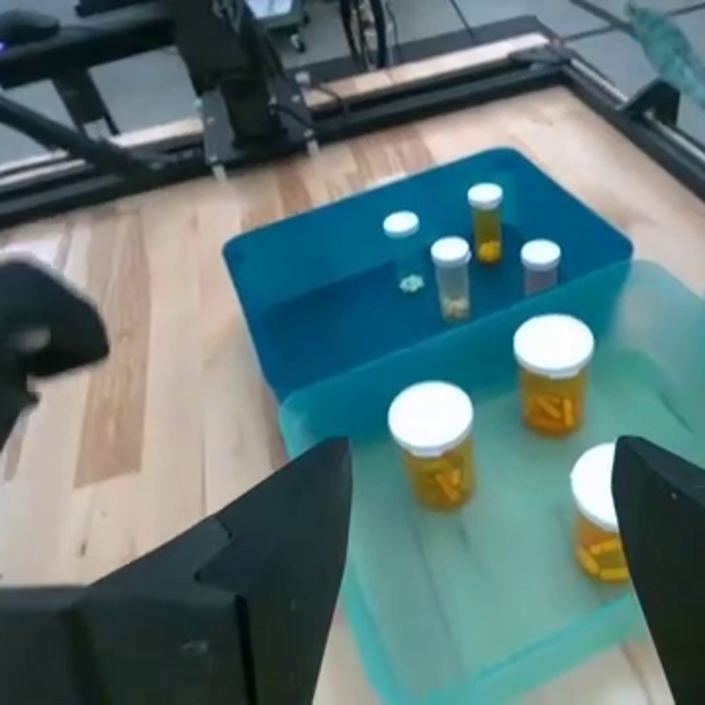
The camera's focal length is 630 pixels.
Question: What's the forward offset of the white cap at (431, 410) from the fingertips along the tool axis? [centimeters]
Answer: 21.2cm

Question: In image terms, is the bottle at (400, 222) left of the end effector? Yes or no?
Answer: Yes

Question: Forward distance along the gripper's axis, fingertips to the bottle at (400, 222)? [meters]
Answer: 0.395m

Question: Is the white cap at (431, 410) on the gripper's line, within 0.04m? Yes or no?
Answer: No

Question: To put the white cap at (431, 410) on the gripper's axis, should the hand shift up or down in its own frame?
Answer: Down

